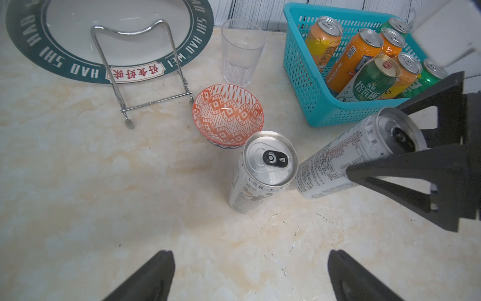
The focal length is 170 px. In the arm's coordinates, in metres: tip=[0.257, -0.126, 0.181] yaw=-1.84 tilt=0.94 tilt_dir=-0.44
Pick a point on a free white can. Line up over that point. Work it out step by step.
Free white can: pixel (260, 177)
Going straight down, the gripper lands at: (221, 250)
Error right in the picture ~ 0.018 m
Error up in the picture ~ 0.054 m
Picture right, in the arm's axes = (cos(yaw), sin(yaw)) = (cos(-1.84), sin(-1.84)) = (-0.266, -0.964)
Picture up, in the arm's axes = (-sin(yaw), cos(yaw)) = (0.964, -0.266)
Move = error right * picture right + error up * picture up = 0.018 * (-0.266, -0.964) + 0.054 * (0.964, -0.266) = (0.047, -0.032) m
Target = tip + move = (0.257, -0.126) + (0.047, -0.032) = (0.304, -0.158) m
Distance to move = sqrt(0.047**2 + (-0.032)**2) = 0.057 m
Lined up before the move (within 0.02 m)? 0.057 >= 0.02, so no
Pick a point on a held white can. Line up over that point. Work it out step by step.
Held white can: pixel (351, 159)
Going straight down, the gripper lands at: (221, 250)
Error right in the picture ~ 0.105 m
Error up in the picture ~ 0.072 m
Picture right, in the arm's axes = (cos(yaw), sin(yaw)) = (cos(-1.84), sin(-1.84)) = (-0.266, -0.964)
Picture up, in the arm's axes = (-sin(yaw), cos(yaw)) = (0.964, -0.266)
Move = error right * picture right + error up * picture up = 0.105 * (-0.266, -0.964) + 0.072 * (0.964, -0.266) = (0.041, -0.120) m
Target = tip + move = (0.257, -0.126) + (0.041, -0.120) = (0.298, -0.246) m
Distance to move = sqrt(0.041**2 + (-0.120)**2) = 0.127 m
Lined up before the move (within 0.02 m)? 0.127 >= 0.02, so no
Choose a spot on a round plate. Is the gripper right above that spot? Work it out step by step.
Round plate: pixel (78, 39)
Going straight down, the gripper lands at: (221, 250)
Error right in the picture ~ -0.177 m
Error up in the picture ~ 0.195 m
Picture right, in the arm's axes = (cos(yaw), sin(yaw)) = (cos(-1.84), sin(-1.84)) = (-0.266, -0.964)
Picture up, in the arm's axes = (-sin(yaw), cos(yaw)) = (0.964, -0.266)
Move = error right * picture right + error up * picture up = -0.177 * (-0.266, -0.964) + 0.195 * (0.964, -0.266) = (0.235, 0.119) m
Target = tip + move = (0.257, -0.126) + (0.235, 0.119) = (0.492, -0.007) m
Distance to move = sqrt(0.235**2 + 0.119**2) = 0.263 m
Lined up (within 0.02 m)? 0.263 >= 0.02, so no
